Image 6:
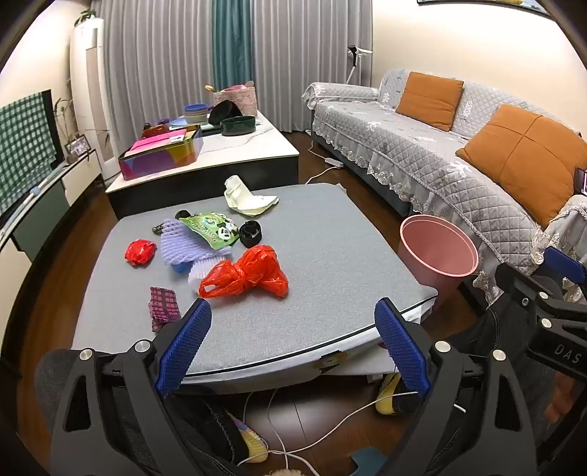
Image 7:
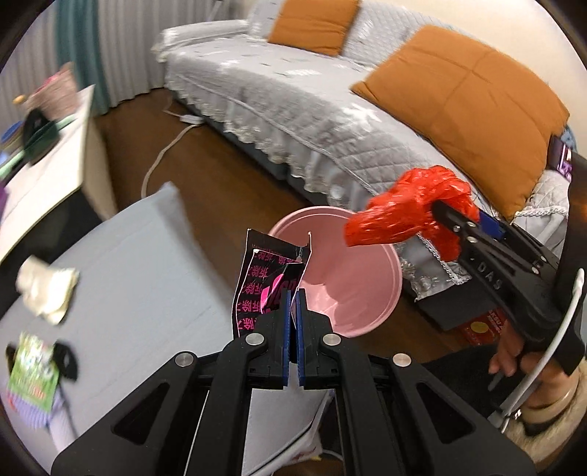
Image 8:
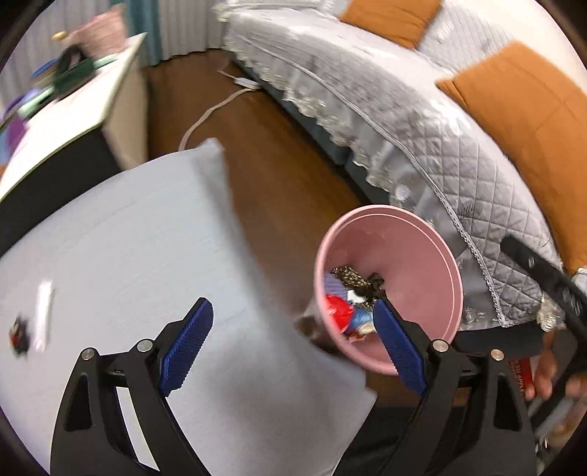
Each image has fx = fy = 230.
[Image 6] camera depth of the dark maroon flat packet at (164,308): 0.314 m
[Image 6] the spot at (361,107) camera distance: 1.476 m
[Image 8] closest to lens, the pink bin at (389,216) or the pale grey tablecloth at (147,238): the pale grey tablecloth
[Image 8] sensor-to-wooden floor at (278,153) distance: 0.754 m
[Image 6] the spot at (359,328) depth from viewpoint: 0.315 m
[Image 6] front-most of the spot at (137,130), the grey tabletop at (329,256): the grey tabletop at (329,256)
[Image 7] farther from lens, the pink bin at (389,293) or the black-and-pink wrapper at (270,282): the pink bin
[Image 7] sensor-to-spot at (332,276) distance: 0.590 m
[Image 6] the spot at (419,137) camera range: 0.835 m
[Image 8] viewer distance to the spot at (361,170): 0.593 m
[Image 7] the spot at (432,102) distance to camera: 0.340 m
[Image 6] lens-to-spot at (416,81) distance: 1.178 m
